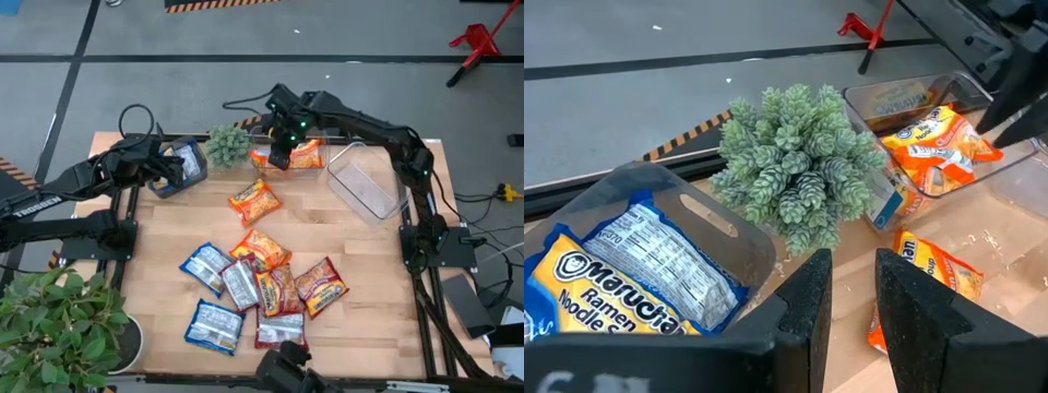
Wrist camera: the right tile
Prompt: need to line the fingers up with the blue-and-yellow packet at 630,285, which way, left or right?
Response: left

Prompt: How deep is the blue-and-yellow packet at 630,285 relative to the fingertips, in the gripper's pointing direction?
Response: 0.104 metres

